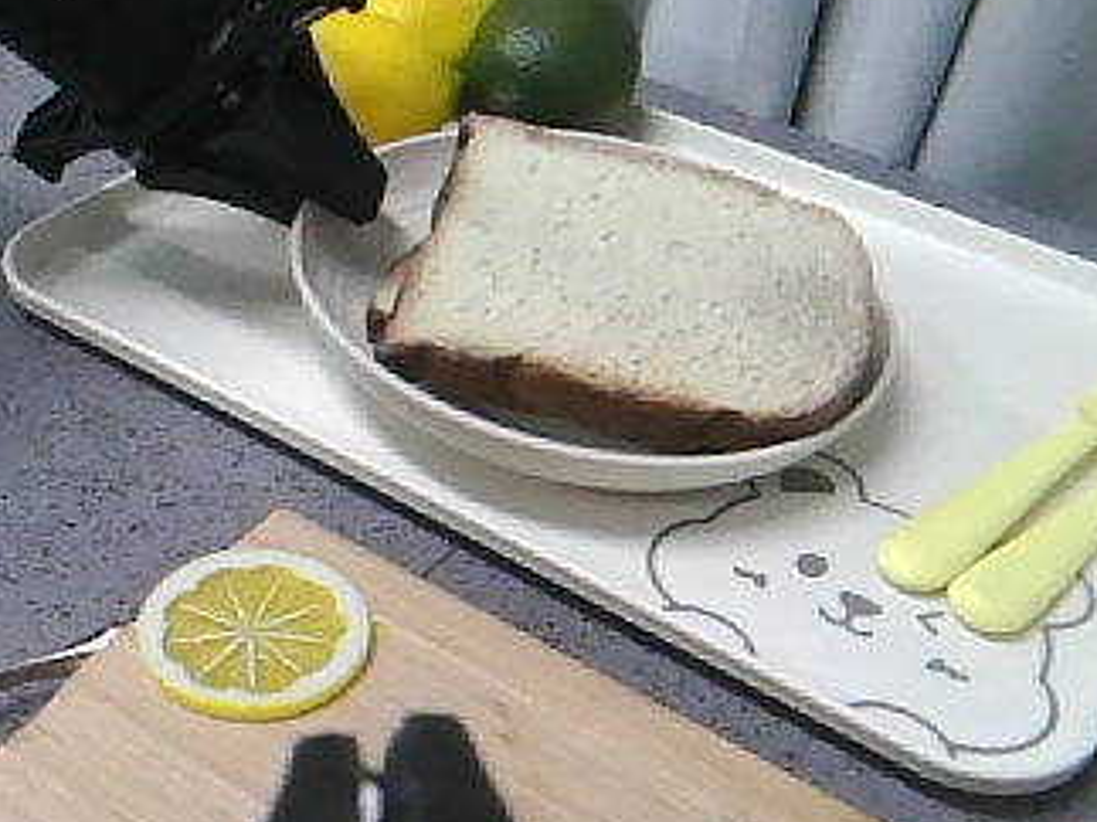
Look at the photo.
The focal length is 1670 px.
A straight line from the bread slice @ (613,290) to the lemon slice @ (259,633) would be 16.0 cm long.
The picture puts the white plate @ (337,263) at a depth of 55.7 cm.
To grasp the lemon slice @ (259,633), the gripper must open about 5.8 cm.
